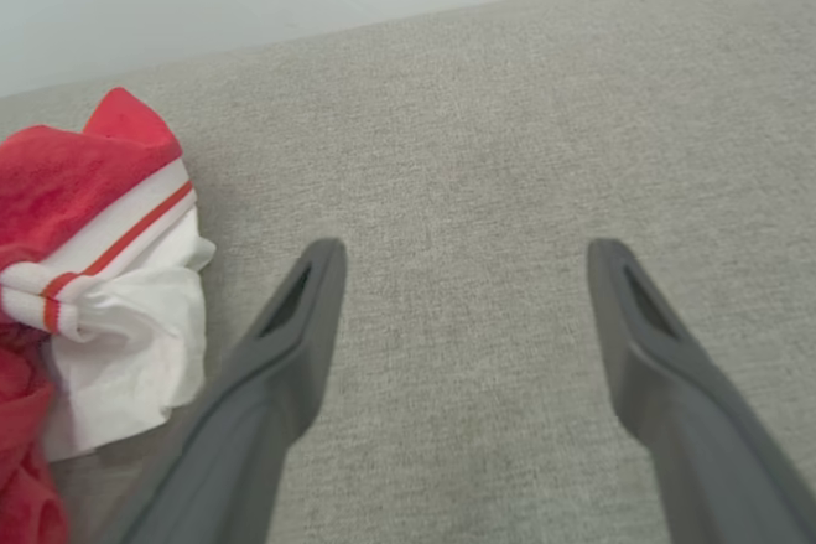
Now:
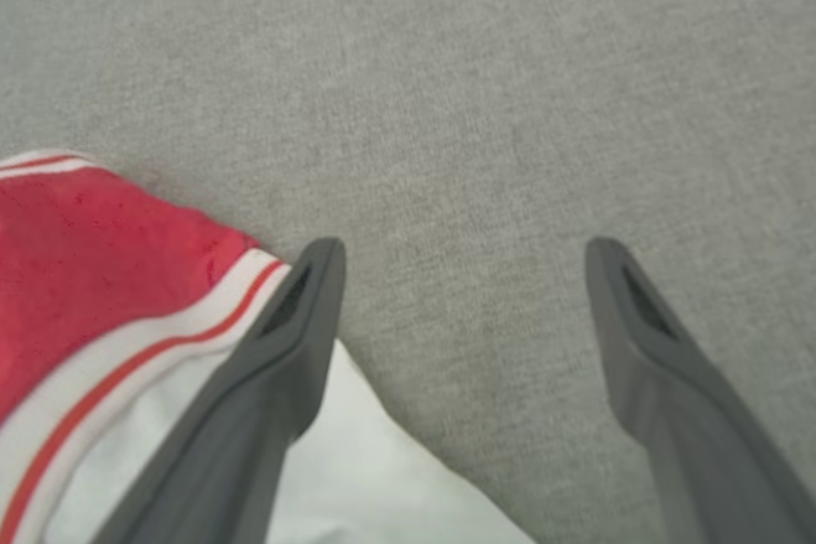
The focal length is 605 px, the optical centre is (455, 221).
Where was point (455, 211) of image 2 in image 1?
[546, 420]
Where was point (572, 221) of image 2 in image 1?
hidden
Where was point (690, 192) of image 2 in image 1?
[804, 425]
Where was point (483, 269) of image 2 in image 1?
[580, 493]
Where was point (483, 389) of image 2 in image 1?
out of view
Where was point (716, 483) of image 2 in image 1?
on the gripper
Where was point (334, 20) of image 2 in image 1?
[419, 204]
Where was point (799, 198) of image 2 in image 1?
out of view
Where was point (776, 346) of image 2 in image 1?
out of view
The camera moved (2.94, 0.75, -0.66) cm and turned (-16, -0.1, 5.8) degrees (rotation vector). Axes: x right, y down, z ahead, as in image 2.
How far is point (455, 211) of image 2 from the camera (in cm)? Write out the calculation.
Same point in image 1: (546, 420)
Lens distortion: small
Corrected for the turn = (546, 420) rotated by (16, 0.1, -5.8) degrees = (553, 235)
Shift in x = 553 - 455 = 98 px
Pixels from centre = 553 - 455 = 98 px
Depth = (focal length * move right - pixels from centre * move ahead) / shift = (605 * 2.94 - 98 * (-0.66)) / 98 = (1778.7 - (-64.68)) / 98 = 1843.38 / 98 = 18.8 cm
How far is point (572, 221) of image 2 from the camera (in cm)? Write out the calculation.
Same point in image 1: hidden, so can't triangulate
Depth by eye: about 17.6 cm
